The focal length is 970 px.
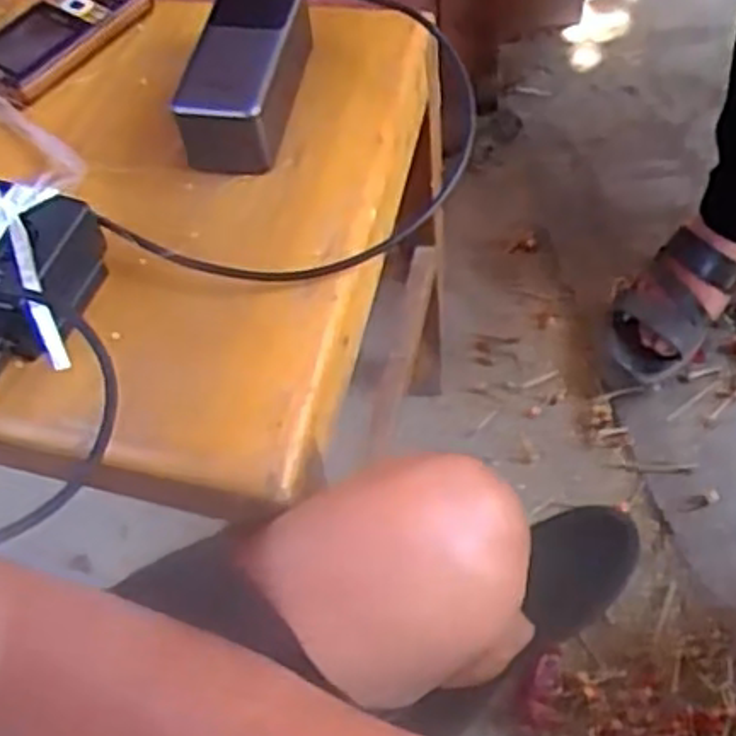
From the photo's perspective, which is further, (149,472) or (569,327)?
(569,327)

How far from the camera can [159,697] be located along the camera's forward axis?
34.3cm

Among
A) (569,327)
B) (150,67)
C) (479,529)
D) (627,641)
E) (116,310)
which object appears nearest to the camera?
(479,529)

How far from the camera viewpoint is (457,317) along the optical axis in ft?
3.359

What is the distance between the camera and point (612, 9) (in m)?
1.183

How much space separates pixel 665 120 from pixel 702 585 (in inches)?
21.35

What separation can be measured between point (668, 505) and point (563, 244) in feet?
1.023

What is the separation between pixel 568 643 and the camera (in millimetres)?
833

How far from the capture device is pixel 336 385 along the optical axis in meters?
0.536

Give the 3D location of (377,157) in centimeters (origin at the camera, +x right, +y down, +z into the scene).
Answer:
(0.6, -12.9, 59.6)

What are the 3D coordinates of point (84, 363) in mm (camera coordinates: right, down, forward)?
(-146, -2, 507)

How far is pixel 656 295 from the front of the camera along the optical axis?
93.0 cm

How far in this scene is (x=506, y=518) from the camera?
0.409 m

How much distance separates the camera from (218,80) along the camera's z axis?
1.819 feet

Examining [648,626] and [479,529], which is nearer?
[479,529]

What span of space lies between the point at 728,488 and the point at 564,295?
0.260m

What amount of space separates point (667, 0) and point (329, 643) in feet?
3.441

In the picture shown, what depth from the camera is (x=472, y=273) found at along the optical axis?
104.3cm

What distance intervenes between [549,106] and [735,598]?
1.956 ft

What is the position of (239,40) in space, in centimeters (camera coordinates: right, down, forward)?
(-7.5, -19.2, 57.8)

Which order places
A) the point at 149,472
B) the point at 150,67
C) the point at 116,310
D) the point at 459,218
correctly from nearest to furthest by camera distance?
the point at 149,472 < the point at 116,310 < the point at 150,67 < the point at 459,218

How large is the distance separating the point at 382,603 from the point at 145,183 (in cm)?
31.3

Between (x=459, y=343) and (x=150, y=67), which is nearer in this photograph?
(x=150, y=67)
